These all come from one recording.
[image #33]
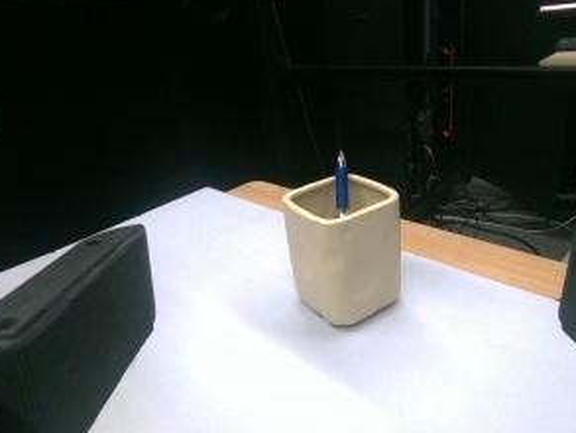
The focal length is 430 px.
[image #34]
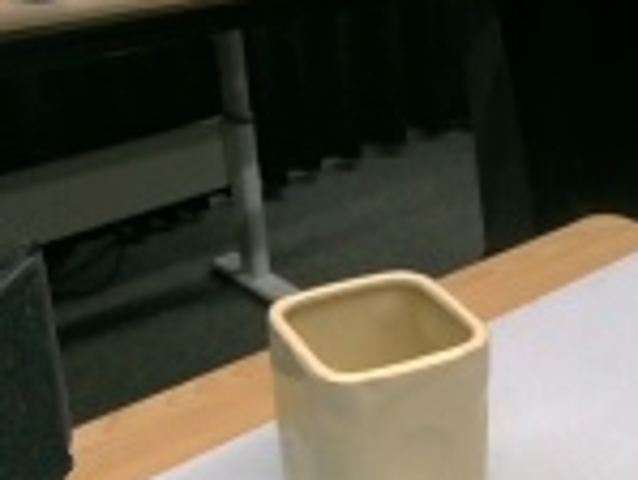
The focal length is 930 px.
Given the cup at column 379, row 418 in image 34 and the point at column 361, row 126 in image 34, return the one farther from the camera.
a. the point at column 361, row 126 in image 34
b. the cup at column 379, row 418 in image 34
a. the point at column 361, row 126 in image 34

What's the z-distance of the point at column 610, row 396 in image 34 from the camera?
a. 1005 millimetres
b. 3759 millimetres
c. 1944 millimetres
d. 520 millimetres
d. 520 millimetres

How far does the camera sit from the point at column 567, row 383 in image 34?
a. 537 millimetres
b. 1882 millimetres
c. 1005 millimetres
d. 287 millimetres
a. 537 millimetres

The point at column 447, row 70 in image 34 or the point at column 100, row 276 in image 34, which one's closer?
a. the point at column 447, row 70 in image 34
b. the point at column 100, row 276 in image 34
b. the point at column 100, row 276 in image 34

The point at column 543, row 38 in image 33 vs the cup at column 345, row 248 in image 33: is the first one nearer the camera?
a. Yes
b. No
b. No

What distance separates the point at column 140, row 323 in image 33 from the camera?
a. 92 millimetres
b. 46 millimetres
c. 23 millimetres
a. 92 millimetres

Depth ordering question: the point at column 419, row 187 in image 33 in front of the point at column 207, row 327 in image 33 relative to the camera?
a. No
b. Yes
a. No

